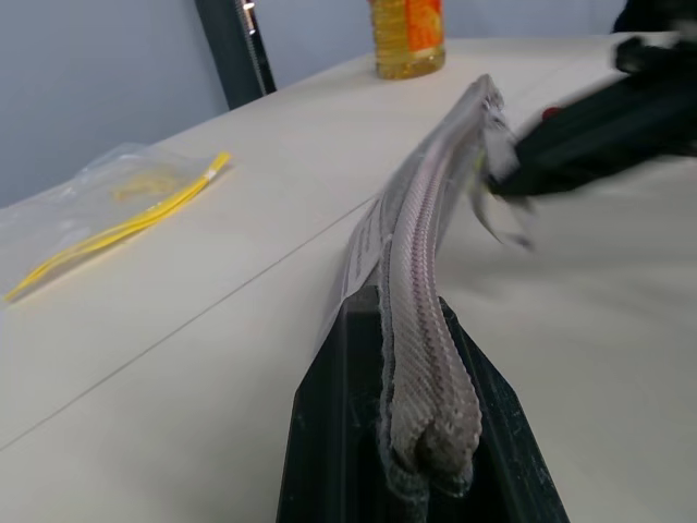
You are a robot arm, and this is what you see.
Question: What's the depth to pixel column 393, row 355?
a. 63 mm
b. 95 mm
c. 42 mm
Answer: a. 63 mm

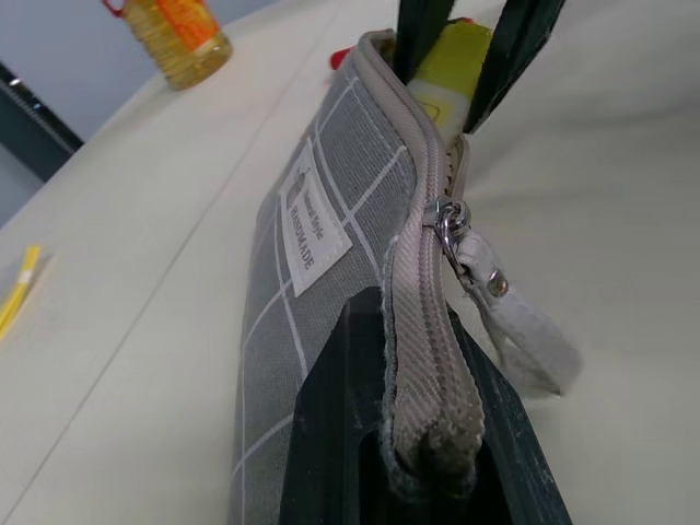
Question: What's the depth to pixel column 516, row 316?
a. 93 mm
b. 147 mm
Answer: a. 93 mm

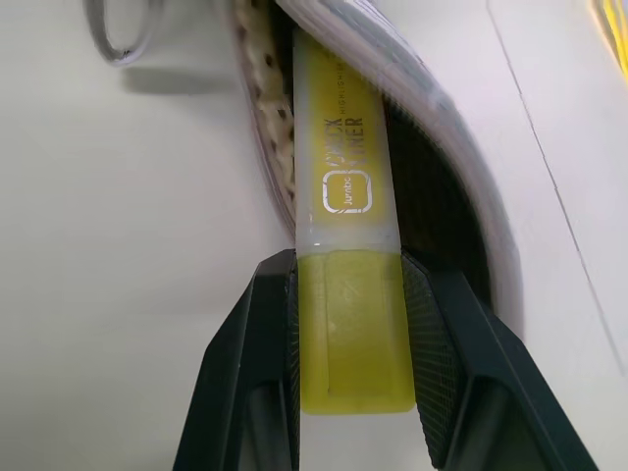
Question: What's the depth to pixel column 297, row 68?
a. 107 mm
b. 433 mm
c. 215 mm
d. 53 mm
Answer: a. 107 mm

